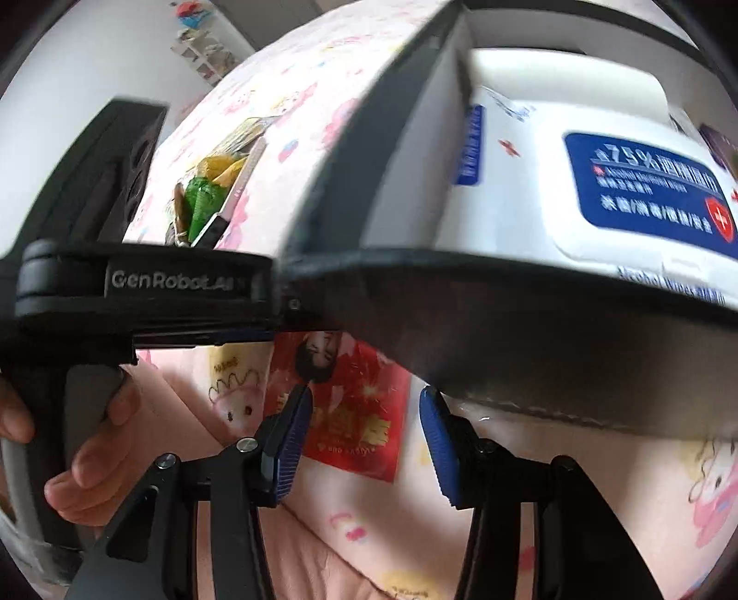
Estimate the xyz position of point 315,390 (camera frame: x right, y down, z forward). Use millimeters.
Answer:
(-24, 36, 134)

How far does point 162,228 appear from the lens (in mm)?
287

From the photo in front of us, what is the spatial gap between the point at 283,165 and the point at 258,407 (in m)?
0.187

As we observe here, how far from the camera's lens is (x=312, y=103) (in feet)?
0.783

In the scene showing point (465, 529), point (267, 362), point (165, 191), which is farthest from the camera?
point (165, 191)

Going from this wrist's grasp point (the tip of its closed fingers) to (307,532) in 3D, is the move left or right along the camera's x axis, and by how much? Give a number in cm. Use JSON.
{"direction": "left", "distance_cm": 3.2}

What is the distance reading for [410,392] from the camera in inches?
4.52

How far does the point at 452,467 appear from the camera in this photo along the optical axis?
6.9cm

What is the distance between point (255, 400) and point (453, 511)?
0.391 ft

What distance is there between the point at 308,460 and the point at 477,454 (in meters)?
0.088

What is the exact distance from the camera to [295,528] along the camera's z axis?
0.121 meters

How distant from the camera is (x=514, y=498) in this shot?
0.168 ft

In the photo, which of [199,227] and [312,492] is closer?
[312,492]

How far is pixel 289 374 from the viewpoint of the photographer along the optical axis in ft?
0.470

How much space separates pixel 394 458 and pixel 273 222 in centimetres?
16.4

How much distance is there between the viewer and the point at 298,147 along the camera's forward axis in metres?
0.209

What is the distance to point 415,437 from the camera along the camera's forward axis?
0.356 feet

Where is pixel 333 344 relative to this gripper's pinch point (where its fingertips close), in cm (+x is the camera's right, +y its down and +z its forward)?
(-1.6, -2.3, 0.7)

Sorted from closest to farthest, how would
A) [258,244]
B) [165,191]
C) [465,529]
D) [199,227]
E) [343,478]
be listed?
[465,529] → [343,478] → [258,244] → [199,227] → [165,191]

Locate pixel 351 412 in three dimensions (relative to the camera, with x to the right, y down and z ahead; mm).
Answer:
(-6, 44, 123)

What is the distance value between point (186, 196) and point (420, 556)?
1.113 ft

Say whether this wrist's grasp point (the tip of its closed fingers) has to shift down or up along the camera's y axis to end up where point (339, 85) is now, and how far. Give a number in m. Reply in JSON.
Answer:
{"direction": "up", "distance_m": 0.282}

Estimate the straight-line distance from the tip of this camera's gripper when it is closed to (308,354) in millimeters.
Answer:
36

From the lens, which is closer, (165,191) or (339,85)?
(339,85)

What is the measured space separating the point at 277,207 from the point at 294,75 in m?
0.319

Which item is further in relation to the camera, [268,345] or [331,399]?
[268,345]

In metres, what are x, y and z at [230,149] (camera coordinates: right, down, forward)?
(-0.168, -0.207, 0.282)
